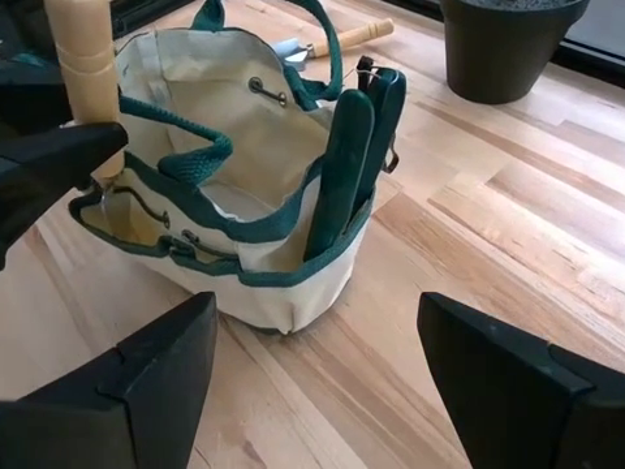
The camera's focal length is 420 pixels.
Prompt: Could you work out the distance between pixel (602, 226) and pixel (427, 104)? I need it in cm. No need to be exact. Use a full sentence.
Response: As the crow flies, pixel (602, 226) to pixel (427, 104) is 19cm.

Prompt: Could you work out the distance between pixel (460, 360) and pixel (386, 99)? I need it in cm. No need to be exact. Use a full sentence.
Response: As the crow flies, pixel (460, 360) to pixel (386, 99) is 13cm.

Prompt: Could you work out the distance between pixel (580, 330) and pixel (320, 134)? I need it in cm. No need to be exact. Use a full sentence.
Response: As the crow flies, pixel (580, 330) to pixel (320, 134) is 21cm.

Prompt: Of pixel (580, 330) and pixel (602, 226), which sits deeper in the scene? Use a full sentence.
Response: Of the two, pixel (580, 330) and pixel (602, 226), the farther is pixel (602, 226).

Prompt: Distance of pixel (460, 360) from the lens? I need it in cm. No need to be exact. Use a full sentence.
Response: The depth at pixel (460, 360) is 9cm.

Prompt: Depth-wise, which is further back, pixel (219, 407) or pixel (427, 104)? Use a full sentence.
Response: Comparing pixel (427, 104) and pixel (219, 407), the more distant object is pixel (427, 104).

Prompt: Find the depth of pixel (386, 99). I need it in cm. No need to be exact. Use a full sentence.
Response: Pixel (386, 99) has a depth from the camera of 18cm.

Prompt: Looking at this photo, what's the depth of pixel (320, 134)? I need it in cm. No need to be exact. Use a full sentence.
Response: Pixel (320, 134) lies at roughly 24cm from the camera.

